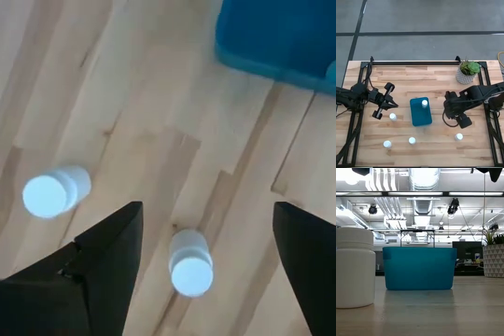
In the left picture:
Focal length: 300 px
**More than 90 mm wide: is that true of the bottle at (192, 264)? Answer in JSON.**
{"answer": false}

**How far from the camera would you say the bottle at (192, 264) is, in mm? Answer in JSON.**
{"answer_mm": 256}

